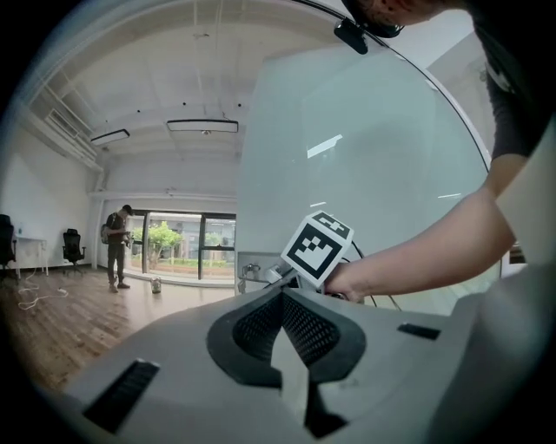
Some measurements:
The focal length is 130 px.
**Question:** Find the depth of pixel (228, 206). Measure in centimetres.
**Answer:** The camera is separated from pixel (228, 206) by 328.0 centimetres.

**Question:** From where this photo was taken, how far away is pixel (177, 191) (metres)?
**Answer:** The depth of pixel (177, 191) is 2.459 metres.

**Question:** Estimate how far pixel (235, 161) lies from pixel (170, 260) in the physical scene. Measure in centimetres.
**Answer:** The actual distance between pixel (170, 260) and pixel (235, 161) is close to 322.9 centimetres.

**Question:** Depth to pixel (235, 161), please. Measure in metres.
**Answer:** The estimated depth of pixel (235, 161) from the camera is 3.179 metres.

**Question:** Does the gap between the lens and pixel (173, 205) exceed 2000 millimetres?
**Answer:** Yes.

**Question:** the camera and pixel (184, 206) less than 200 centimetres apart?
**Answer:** No.

